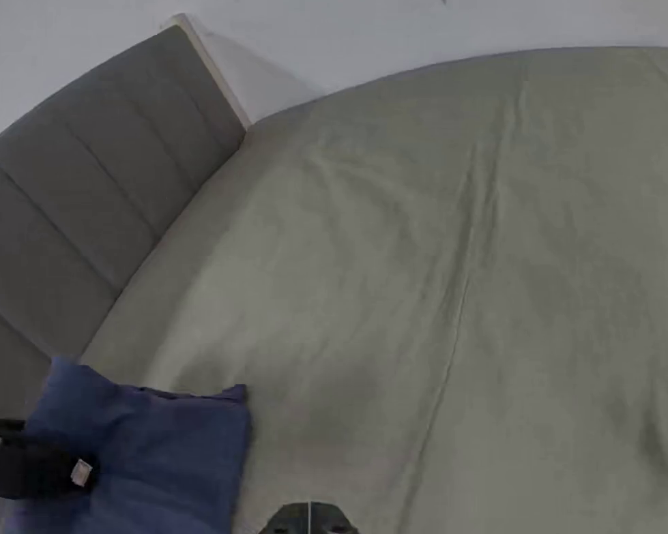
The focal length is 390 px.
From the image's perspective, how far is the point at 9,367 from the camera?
411mm

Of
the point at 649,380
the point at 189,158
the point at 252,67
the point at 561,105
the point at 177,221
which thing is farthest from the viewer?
the point at 252,67

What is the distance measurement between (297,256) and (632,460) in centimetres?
38.3

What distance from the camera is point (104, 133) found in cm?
62.3

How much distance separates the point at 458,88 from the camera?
673 mm

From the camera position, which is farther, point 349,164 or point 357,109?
point 357,109

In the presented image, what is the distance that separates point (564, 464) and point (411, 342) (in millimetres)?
150

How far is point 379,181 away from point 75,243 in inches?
19.18

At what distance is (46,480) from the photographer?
212 millimetres

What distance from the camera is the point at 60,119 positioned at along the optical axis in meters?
0.543

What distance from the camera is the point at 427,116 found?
2.019 feet

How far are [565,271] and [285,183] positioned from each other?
449 millimetres

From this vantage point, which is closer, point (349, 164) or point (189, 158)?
point (349, 164)

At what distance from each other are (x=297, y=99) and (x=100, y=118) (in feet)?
1.755

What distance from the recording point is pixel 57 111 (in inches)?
21.23

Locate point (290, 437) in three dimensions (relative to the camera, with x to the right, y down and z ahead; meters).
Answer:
(-0.033, 0.130, 0.275)

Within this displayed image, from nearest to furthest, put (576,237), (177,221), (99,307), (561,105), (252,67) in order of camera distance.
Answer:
(576,237)
(561,105)
(99,307)
(177,221)
(252,67)

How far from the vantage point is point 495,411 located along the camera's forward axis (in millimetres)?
230

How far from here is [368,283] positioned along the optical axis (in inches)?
14.57

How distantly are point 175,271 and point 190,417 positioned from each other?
32.7cm

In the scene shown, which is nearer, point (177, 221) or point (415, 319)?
point (415, 319)

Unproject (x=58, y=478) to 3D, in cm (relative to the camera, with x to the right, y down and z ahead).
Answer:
(-22.0, 15.7, 22.1)

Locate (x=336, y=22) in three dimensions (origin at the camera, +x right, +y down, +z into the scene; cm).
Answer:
(1.4, -59.7, 83.7)
